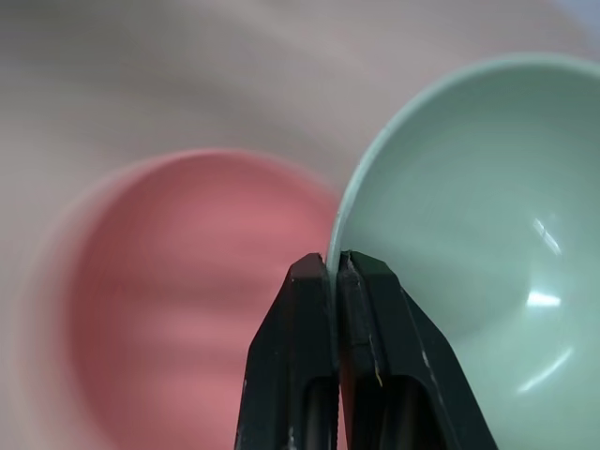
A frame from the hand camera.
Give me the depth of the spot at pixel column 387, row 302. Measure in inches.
Close to 2.8 in.
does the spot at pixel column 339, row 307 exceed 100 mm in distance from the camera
no
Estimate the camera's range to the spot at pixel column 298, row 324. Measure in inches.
It's roughly 2.6 in from the lens.
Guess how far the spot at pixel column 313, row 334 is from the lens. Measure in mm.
It's 65 mm away.
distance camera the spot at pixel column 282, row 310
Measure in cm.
I'd say 7.2 cm.
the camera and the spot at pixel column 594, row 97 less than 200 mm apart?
yes
